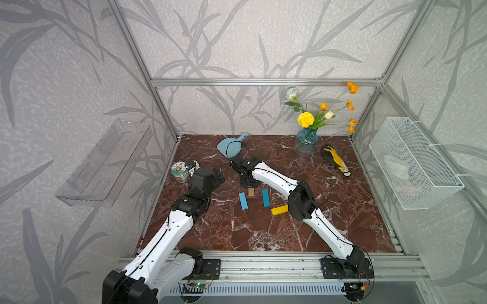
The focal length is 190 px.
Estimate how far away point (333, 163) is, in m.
1.069
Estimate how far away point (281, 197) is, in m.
0.958
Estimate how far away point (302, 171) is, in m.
1.063
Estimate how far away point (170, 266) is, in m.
0.565
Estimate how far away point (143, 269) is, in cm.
41.0
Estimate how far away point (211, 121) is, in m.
1.187
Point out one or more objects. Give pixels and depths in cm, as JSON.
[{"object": "yellow and orange artificial flowers", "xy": [306, 119], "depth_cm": 89.0}, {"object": "aluminium front rail", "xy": [271, 267], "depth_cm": 76.7}]
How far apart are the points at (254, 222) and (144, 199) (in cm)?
57.1
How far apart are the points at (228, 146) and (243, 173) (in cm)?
16.8
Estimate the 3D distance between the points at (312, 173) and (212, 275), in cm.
68.9
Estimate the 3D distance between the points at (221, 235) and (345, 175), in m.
0.720
